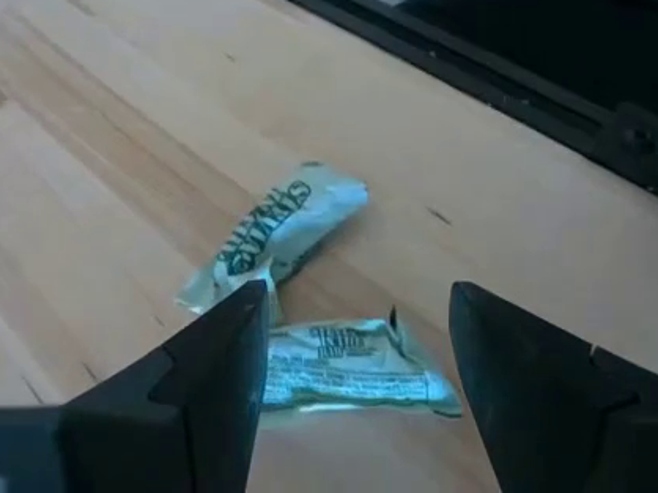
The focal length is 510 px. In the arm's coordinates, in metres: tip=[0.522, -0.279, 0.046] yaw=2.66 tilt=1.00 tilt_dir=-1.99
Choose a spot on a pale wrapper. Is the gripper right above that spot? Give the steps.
Pale wrapper: pixel (347, 366)
Going straight down, the gripper lands at: (362, 312)
Offset right in the picture: about -0.004 m
Offset up in the picture: about -0.011 m
Picture right, in the arm's axes = (cos(yaw), sin(yaw)) = (cos(2.66), sin(2.66)) = (-0.886, 0.463)
Picture up, in the arm's axes = (-sin(yaw), cos(yaw)) = (-0.463, -0.886)
Move = offset right * picture right + offset up * picture up = -0.004 * (-0.886, 0.463) + (-0.011) * (-0.463, -0.886) = (0.009, 0.008) m
Target = tip + move = (0.522, -0.279) + (0.009, 0.008) = (0.531, -0.271) m
Distance to move = sqrt(0.009^2 + 0.008^2) = 0.012 m
Lined up (within 0.02 m)? 0.012 < 0.02, so yes
